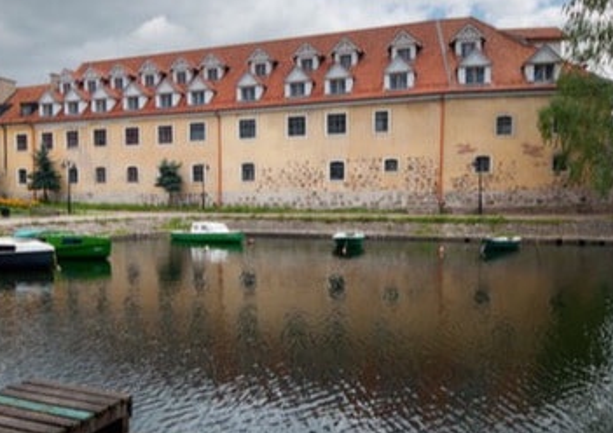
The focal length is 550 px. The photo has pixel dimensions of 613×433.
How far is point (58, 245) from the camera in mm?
24454

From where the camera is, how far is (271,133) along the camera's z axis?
42510mm

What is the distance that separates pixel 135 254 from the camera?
26829 millimetres

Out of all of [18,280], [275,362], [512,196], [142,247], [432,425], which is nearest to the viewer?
[432,425]

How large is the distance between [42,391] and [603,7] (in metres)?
34.8

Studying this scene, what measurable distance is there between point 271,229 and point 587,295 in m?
21.6

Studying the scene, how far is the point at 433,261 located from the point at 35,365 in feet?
56.8

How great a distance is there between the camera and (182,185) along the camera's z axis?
4539 centimetres

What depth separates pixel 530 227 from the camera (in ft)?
101

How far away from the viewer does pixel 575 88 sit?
3159 cm

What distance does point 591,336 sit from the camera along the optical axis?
12.5 meters

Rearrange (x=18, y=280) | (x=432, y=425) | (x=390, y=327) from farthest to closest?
(x=18, y=280) → (x=390, y=327) → (x=432, y=425)

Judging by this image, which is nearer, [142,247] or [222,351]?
[222,351]

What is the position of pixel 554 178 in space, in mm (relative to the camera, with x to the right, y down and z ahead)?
(16340, -2509, 36408)

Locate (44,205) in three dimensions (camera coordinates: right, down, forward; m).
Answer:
(-22.08, -0.99, 46.28)

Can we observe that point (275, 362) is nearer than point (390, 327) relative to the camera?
Yes

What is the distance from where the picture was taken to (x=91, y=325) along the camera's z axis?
44.0 feet

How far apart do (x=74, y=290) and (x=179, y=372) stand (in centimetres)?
964

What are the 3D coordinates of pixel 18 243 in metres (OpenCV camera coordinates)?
(-11.40, 1.05, 21.76)

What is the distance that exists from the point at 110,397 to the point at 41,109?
51.3 meters

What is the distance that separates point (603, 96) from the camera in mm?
31086

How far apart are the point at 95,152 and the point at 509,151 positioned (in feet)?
112

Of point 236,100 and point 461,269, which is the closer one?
point 461,269
